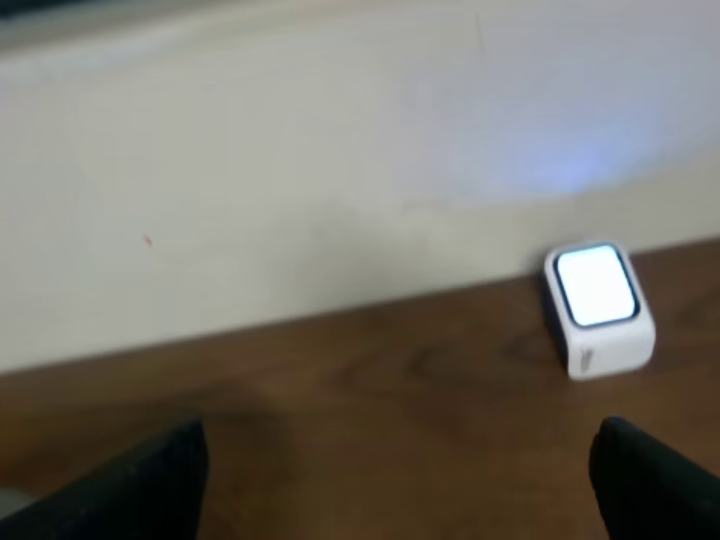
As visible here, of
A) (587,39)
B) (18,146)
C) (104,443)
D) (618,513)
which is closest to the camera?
(618,513)

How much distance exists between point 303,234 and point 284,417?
0.673 ft

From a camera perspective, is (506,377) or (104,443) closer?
(506,377)

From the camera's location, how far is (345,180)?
492 millimetres

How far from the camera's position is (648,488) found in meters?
0.072

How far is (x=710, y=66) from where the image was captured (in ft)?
1.379

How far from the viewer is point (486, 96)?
433mm

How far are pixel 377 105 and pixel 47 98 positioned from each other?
27.2 centimetres

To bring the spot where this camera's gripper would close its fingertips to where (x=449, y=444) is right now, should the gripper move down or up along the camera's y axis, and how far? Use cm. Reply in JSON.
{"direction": "down", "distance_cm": 14.4}

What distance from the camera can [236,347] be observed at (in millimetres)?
630

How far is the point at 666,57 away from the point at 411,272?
0.338 m

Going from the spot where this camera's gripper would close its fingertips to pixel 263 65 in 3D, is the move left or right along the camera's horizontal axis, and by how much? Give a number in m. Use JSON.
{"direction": "left", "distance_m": 0.084}

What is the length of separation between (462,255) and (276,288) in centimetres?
22.9

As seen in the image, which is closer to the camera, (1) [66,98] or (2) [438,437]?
(1) [66,98]

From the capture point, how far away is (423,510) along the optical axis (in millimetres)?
454

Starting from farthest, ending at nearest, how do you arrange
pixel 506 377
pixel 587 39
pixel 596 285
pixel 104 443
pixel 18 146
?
pixel 104 443, pixel 506 377, pixel 596 285, pixel 18 146, pixel 587 39

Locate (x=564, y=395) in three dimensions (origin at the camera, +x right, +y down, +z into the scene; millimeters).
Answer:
(215, 132, 496)

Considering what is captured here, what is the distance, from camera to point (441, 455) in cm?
48.4

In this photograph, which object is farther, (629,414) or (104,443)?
(104,443)

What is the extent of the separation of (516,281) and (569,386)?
0.501ft

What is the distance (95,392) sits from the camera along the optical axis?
0.631 m

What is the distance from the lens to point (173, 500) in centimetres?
8.8

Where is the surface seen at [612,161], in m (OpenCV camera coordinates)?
(0.265, -0.114, 0.492)

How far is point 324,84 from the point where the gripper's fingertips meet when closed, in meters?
0.377

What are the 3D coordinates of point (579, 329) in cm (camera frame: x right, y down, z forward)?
(22.0, 5.9, 47.1)

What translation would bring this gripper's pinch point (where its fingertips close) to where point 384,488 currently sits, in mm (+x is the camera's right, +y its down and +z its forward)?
(19, 180, 380)

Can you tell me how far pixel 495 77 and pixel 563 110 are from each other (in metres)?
0.079
